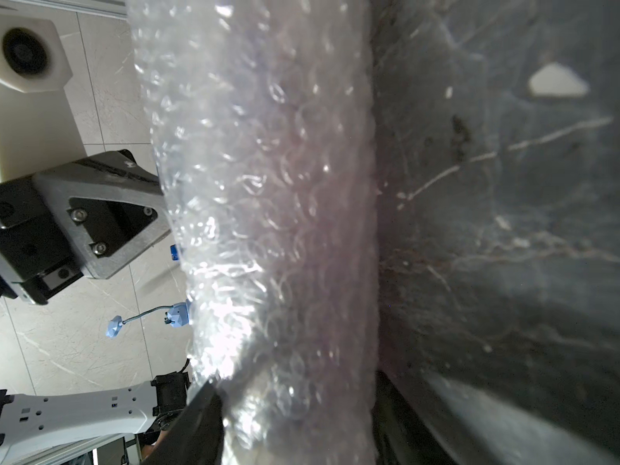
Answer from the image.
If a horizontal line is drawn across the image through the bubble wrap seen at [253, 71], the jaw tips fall below it.
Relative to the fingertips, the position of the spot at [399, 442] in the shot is lower.
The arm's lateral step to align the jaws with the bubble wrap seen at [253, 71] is 1.2 cm left.
